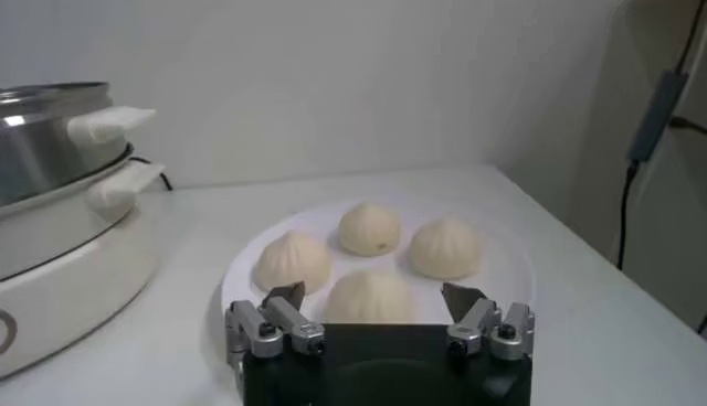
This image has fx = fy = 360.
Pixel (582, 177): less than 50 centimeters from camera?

no

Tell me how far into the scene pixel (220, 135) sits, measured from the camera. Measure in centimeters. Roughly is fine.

65 centimeters

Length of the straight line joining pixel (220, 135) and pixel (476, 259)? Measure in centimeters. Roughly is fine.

50 centimeters

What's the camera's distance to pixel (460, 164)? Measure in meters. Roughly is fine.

0.71 meters

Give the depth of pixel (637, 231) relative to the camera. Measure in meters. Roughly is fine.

0.71 meters

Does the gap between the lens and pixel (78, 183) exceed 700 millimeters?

no

